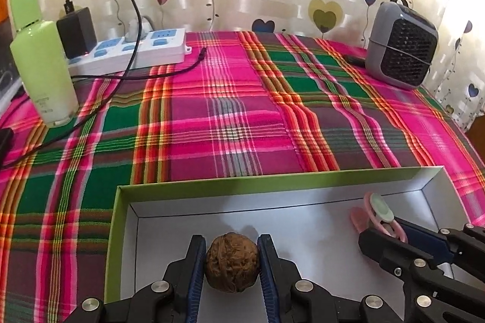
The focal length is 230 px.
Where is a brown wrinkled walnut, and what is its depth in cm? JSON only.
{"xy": [232, 263], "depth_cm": 10.1}
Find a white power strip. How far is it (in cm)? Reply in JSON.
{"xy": [150, 56], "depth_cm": 24.1}
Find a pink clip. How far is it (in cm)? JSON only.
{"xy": [382, 219], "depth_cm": 11.9}
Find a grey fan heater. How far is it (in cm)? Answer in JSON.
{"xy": [402, 47], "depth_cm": 22.0}
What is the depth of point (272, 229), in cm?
13.9
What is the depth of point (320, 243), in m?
0.135
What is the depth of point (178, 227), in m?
0.137
